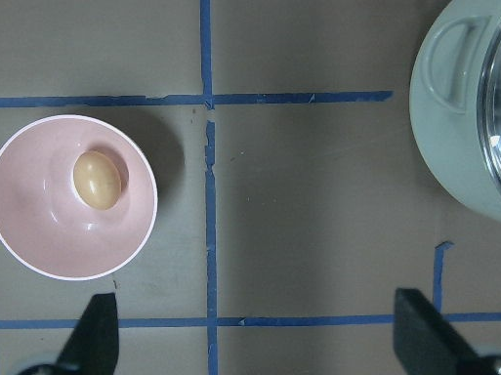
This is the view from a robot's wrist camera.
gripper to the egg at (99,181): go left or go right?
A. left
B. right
A.
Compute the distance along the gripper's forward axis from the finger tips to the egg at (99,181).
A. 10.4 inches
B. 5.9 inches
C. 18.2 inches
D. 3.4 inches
A.
